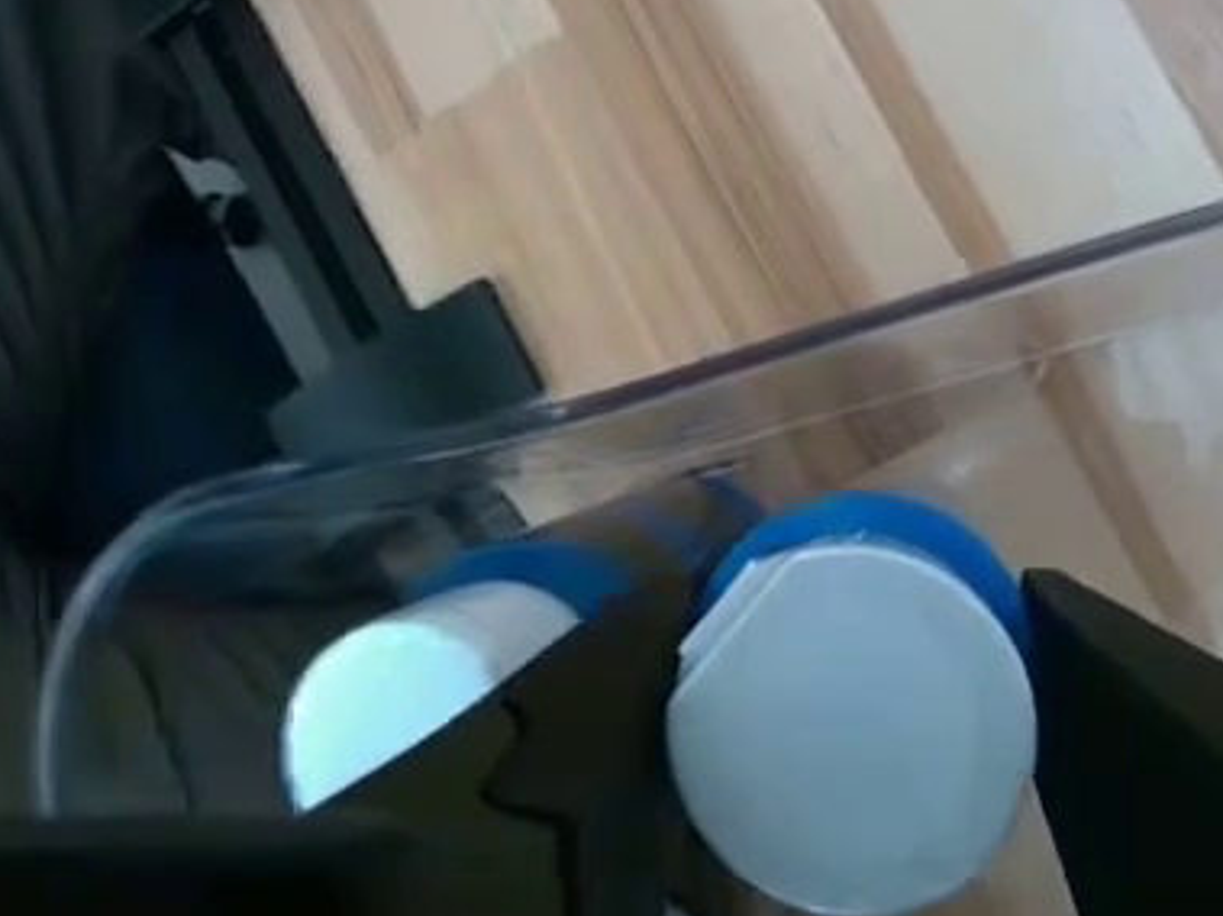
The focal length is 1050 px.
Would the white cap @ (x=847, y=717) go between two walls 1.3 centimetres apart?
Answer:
no
